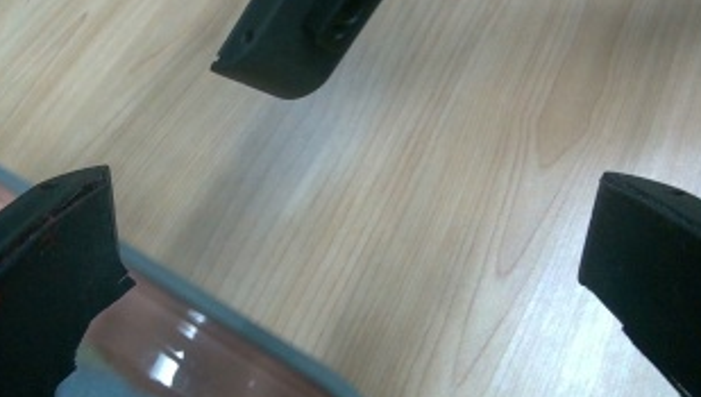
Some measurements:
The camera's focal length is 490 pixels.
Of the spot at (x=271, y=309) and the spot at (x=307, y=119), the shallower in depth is the spot at (x=271, y=309).
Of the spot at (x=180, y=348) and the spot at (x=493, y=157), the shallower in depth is the spot at (x=180, y=348).
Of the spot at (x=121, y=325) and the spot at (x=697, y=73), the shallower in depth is the spot at (x=121, y=325).
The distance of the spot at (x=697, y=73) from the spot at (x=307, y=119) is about 198 mm.
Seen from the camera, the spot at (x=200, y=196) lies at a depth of 240 mm.
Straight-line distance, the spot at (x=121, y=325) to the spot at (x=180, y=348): 30 mm.
